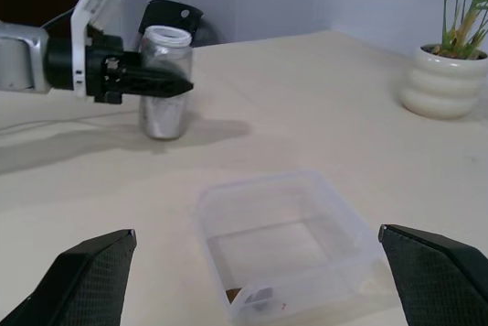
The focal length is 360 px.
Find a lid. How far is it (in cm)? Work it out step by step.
Location: (167, 36)
Edge pixels: (146, 31), (190, 42)
Size in the image = √((190 − 146)² + (42 − 31)²) = 45 px
Physical size ≈ 4.4 cm
Distance = focal length × physical size ÷ size in the image = 360 × 4.4 ÷ 45 = 35.2 cm
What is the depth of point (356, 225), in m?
0.29
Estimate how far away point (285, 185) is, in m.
0.33
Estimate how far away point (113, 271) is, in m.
0.09
